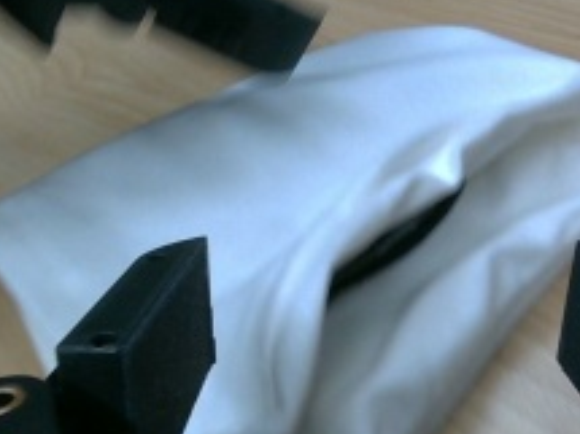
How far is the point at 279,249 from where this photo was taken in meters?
0.18

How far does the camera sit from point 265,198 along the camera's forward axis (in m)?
0.19

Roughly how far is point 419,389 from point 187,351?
0.255ft

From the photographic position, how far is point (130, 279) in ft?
0.28

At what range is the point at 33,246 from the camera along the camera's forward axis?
0.20 metres

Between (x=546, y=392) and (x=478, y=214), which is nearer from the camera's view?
(x=546, y=392)

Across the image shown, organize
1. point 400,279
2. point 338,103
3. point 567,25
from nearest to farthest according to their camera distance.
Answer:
1. point 400,279
2. point 338,103
3. point 567,25

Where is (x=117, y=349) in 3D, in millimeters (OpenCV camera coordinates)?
(-19, 15, 67)

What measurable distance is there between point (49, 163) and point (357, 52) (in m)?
0.16

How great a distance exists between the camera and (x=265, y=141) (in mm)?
210

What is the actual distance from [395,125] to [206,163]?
69 millimetres

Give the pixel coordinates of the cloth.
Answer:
(330,211)

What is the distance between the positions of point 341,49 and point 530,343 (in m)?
0.14

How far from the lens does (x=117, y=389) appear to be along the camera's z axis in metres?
0.07

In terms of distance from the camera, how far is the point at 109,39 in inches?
15.15

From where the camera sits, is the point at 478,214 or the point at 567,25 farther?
the point at 567,25

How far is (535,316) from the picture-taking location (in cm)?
16.5

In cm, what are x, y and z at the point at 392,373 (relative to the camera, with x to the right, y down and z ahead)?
(2.6, 4.0, 14.5)
